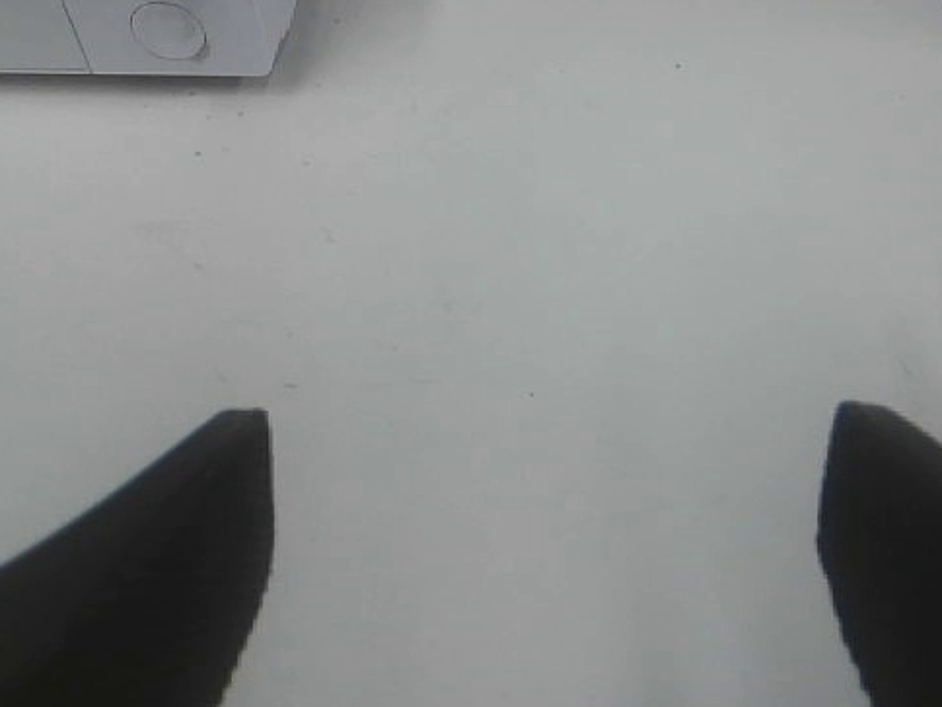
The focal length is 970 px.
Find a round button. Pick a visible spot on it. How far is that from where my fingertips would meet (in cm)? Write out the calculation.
Where the fingertips would meet: pixel (549, 475), depth ≈ 12.0 cm
Round button: pixel (166, 28), depth ≈ 48.9 cm
Ahead = object depth − fingertip depth = 48.9 − 12.0 = 36.9 cm
Right of the fingertips ≈ -19.1 cm
Down from the fingertips ≈ -12.8 cm
Total distance = √(ahead² + right² + down²) = √(36.9² + (-19.1)² + (-12.8)²) = 43.5 cm
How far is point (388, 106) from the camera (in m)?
0.524
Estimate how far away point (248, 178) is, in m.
0.486
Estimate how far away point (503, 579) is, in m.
0.352
